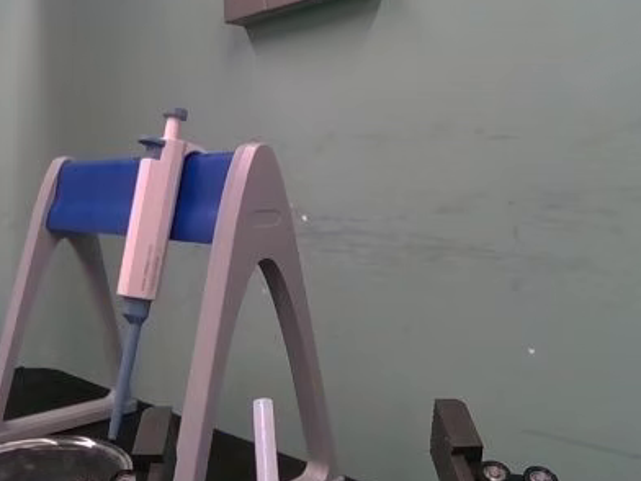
Prompt: Is the spot at pixel [89, 15] farther from the camera than the spot at pixel [40, 295]? Write 1 for yes and 0 for no.
Response: 0

Prompt: Please tell me the depth of the spot at pixel [208, 316] as seen from the camera. Roughly is fine.
Response: The spot at pixel [208, 316] lies at roughly 429 mm from the camera.

Prompt: Need depth of the spot at pixel [354, 167] from the camera. Roughly is fine.
Response: The distance between the camera and the spot at pixel [354, 167] comes out to 856 mm.

Prompt: Of the spot at pixel [633, 138] and the spot at pixel [172, 278], which has the smaller depth?
Response: Checking the spot at pixel [633, 138] against the spot at pixel [172, 278], the one with less depth is the spot at pixel [633, 138].

Prompt: From this vantage point, how far off is the spot at pixel [161, 141]? Roughly is fine.
Response: The spot at pixel [161, 141] has a depth from the camera of 468 mm.

Prompt: need distance the spot at pixel [40, 295] to the spot at pixel [89, 15]
Roughly is fine.
Response: Going straight from the spot at pixel [40, 295] to the spot at pixel [89, 15] covers 675 mm.

